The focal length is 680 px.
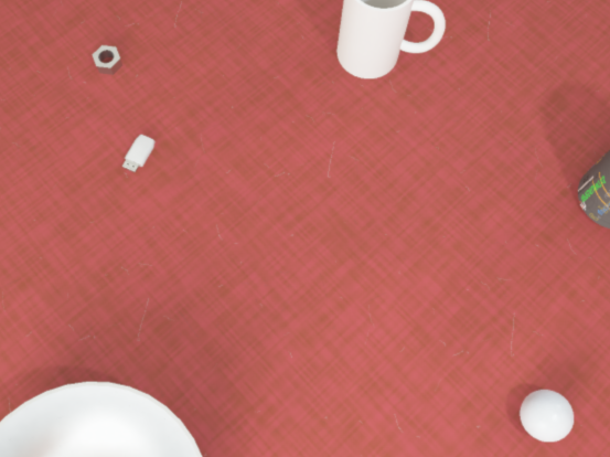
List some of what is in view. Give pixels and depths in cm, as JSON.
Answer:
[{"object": "mug", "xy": [376, 28], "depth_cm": 63.8}, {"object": "nut", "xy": [105, 54], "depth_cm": 71.2}, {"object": "plug", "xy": [138, 152], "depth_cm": 67.2}, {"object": "ball", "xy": [546, 415], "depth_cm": 56.9}]

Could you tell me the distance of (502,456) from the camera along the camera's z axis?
597 mm

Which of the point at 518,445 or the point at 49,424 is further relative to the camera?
the point at 518,445

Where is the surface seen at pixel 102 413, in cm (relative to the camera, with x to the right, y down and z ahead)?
(-17.1, 15.6, 57.3)

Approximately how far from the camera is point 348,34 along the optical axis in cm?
67.0

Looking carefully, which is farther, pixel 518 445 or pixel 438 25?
pixel 438 25

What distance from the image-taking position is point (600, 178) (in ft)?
2.062

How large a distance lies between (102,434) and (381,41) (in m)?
0.441

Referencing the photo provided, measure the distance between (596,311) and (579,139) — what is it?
18.0 cm

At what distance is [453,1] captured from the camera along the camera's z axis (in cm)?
75.7

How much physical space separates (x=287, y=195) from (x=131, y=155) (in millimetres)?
160

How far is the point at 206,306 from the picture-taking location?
0.631 metres

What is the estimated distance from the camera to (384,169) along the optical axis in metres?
0.685

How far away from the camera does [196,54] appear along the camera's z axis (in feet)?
2.370

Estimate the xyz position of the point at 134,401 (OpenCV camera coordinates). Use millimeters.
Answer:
(-141, 142, 558)

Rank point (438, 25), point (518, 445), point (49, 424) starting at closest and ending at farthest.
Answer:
point (49, 424) → point (518, 445) → point (438, 25)

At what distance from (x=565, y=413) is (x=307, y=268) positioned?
0.254m

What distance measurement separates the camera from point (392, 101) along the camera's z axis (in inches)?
28.01
